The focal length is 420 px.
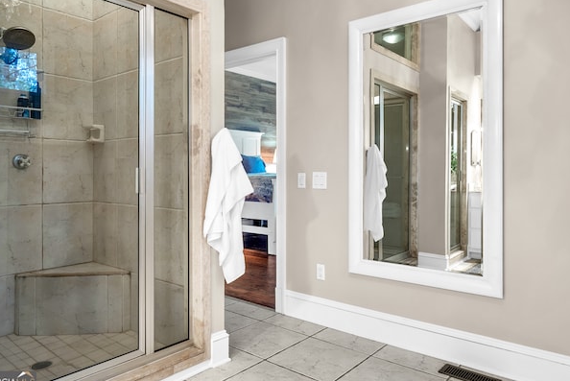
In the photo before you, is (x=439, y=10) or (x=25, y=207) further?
(x=439, y=10)

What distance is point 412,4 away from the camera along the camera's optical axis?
2.72 metres

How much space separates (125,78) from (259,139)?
15.8 ft

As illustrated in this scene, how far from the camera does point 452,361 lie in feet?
8.41

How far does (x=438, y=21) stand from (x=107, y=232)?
2.37 m

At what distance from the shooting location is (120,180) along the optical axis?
2380 millimetres

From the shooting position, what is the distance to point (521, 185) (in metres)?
2.34

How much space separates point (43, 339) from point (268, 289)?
2.26m

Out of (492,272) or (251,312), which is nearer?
(492,272)

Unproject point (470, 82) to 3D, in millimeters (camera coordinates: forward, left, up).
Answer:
(2488, -1108, 648)

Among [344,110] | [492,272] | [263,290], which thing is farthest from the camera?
[263,290]

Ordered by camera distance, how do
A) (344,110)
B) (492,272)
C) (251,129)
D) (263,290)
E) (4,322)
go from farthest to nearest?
(251,129) → (263,290) → (344,110) → (492,272) → (4,322)

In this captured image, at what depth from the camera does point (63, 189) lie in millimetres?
2314

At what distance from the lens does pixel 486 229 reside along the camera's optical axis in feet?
8.03

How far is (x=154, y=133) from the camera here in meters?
2.31

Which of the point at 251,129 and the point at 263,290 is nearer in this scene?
the point at 263,290

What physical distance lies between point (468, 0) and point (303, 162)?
60.5 inches

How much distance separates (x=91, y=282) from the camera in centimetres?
241

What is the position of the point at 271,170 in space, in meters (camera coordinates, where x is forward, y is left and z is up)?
(7.43, 0.25, 0.36)

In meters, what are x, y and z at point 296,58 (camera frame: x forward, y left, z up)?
(3.29, -0.09, 1.05)

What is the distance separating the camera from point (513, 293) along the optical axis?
7.76 ft

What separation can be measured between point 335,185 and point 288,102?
0.79 m

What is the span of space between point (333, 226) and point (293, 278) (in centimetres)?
58
